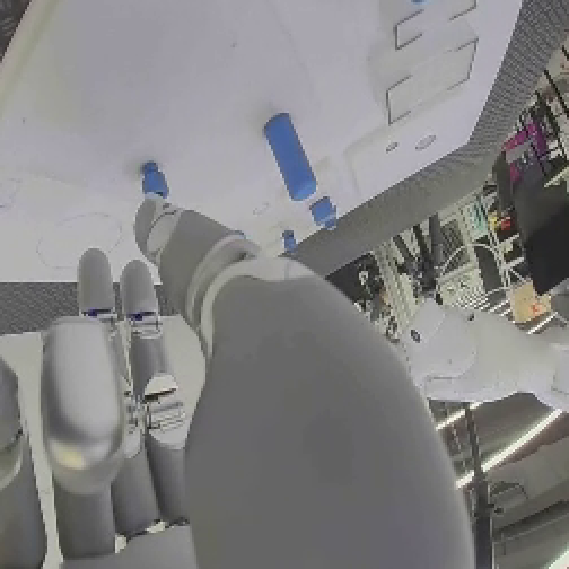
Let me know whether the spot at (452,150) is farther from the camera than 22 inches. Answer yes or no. No.
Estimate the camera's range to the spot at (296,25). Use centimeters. 13.1 centimeters, roughly.
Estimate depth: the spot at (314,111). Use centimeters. 19.6 centimeters, roughly.
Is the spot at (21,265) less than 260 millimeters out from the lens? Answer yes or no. Yes.
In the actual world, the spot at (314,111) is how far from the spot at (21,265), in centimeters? 22.3 centimeters
